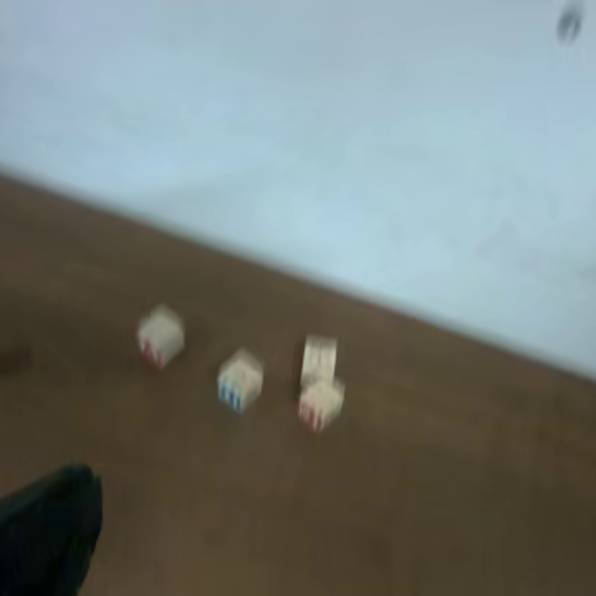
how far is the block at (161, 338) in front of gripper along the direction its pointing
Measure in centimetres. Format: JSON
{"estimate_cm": 36.9}
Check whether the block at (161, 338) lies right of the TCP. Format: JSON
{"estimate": false}
